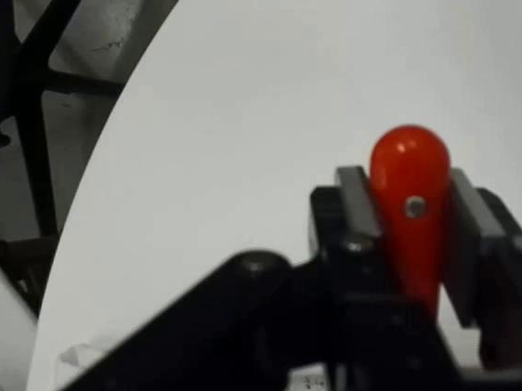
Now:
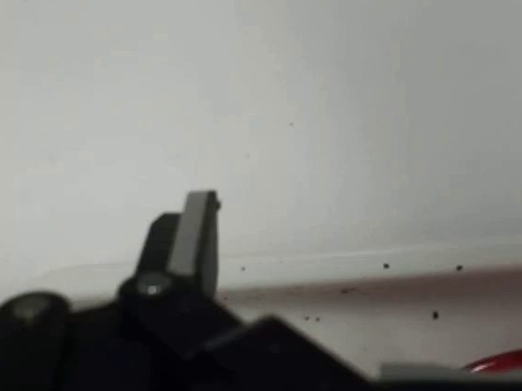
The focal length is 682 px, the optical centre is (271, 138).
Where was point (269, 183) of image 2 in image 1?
hidden
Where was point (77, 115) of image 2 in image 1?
[252, 221]
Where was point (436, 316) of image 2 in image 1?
out of view
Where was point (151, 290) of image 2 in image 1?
on the gripper
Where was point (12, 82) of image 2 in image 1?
[204, 197]
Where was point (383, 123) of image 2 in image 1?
hidden
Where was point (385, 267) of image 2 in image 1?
hidden
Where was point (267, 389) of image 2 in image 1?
on the gripper
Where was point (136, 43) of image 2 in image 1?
[288, 160]
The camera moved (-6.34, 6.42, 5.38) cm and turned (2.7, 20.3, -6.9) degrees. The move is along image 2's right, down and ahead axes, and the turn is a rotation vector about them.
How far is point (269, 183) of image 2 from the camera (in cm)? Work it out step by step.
In image 1: hidden, so can't triangulate
Depth by eye ≈ 28.1 cm
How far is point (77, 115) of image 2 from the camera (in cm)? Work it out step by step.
In image 1: (252, 221)
Lens distortion: small
Without the rotation = (252, 221) rotated by (-2.7, -20.3, 6.9) degrees = (-17, 243)
Parallax in y = 243 - 115 = 128 px
Pixels from centre = 243 - 138 = 105 px
Depth = (focal length × move down - pixels from centre × move ahead) / parallax = (682 × 6.42 - 105 × 5.38) / 128 = (4378.44 - 564.9) / 128 = 3813.54 / 128 = 29.8 cm
